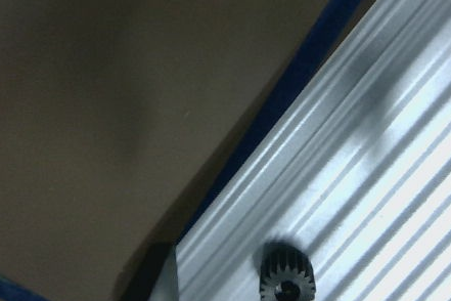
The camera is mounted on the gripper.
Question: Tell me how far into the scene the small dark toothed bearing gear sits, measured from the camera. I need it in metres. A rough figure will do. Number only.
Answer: 0.18

